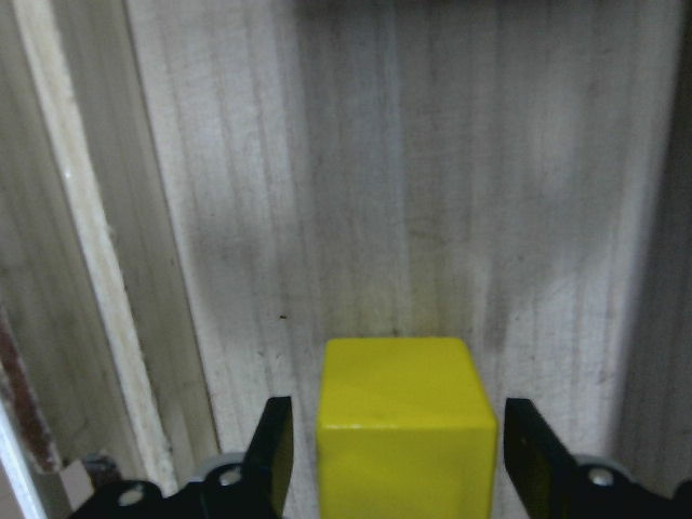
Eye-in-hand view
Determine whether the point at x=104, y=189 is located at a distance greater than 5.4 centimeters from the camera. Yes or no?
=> yes
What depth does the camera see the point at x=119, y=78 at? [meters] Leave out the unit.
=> 0.131
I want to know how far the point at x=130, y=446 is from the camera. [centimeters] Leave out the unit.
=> 13.7
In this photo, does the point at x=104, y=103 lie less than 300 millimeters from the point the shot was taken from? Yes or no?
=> yes
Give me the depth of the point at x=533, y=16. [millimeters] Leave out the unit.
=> 138
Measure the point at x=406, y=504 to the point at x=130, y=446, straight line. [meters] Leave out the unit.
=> 0.076
